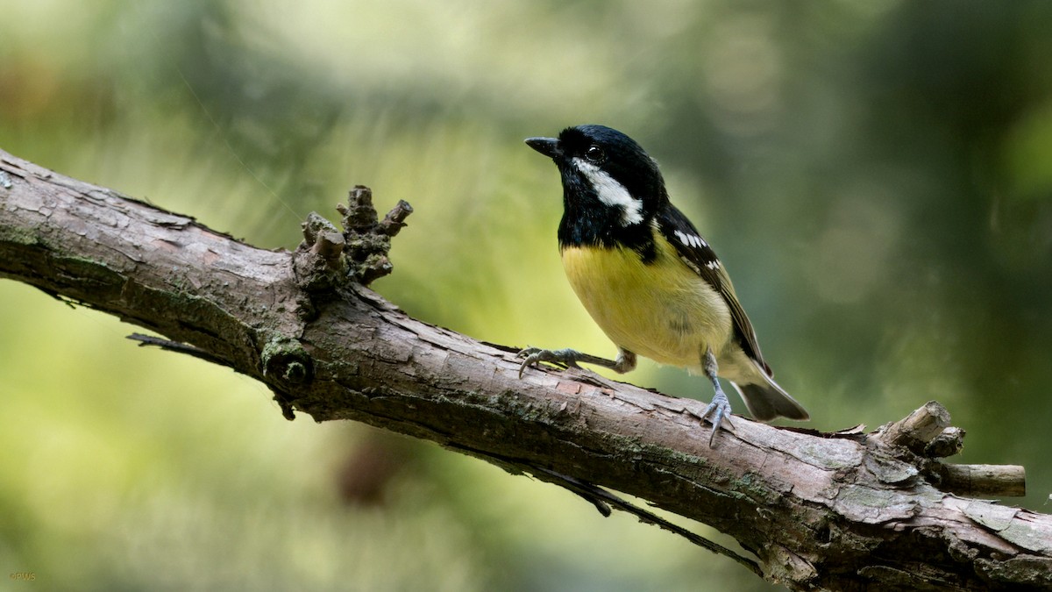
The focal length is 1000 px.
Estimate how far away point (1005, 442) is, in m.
0.230
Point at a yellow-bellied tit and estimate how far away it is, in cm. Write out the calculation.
Position in the image: (651, 274)
Edge pixels: (553, 138), (762, 419)
Apparent size = sqrt((762 - 553)^2 + (419 - 138)^2) = 350 px
Real size ≈ 8.6 cm
Distance = focal length * real size / apparent size = 1000 * 8.6 / 350 = 24.6 cm
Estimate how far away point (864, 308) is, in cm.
24.6
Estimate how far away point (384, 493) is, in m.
0.215
